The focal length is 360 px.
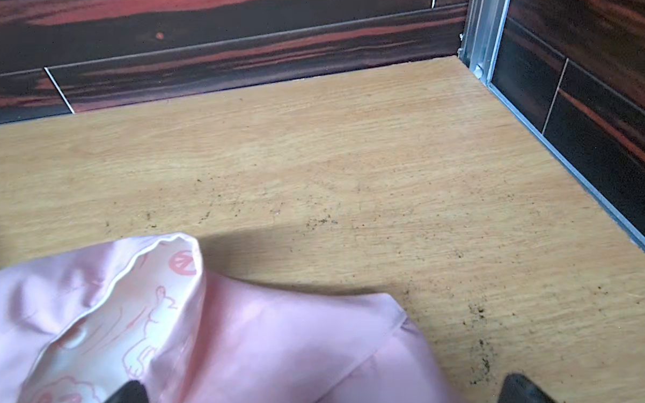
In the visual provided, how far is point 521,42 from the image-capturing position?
388mm

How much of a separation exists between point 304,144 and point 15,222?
24.1 centimetres

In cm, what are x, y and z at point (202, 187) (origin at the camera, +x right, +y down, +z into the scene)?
(-9.9, -1.1, 29.7)

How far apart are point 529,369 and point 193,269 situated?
0.170 metres

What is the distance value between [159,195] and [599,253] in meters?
0.315

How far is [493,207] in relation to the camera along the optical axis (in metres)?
0.257

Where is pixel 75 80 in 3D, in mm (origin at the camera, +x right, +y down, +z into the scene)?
(-286, -132, 411)

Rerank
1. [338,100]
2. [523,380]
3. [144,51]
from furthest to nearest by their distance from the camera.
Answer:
[144,51], [338,100], [523,380]

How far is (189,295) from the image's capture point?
159mm

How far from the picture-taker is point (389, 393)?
154 millimetres

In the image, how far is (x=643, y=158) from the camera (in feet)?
0.891

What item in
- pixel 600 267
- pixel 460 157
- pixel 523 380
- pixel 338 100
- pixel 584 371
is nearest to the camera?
pixel 523 380

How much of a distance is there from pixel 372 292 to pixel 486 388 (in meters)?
0.073

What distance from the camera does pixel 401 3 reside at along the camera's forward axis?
1.358 ft

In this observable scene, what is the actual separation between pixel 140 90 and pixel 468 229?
39.5 centimetres

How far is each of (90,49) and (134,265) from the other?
350 mm

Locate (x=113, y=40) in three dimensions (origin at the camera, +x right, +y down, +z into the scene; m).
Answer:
(-0.229, -0.166, 0.389)

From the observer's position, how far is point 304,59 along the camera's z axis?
0.439 meters

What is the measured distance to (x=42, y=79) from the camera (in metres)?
0.405

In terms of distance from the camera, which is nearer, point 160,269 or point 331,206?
point 160,269

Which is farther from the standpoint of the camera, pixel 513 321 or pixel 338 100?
pixel 338 100

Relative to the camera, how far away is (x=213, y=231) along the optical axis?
0.862 feet

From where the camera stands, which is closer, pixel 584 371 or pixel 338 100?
pixel 584 371
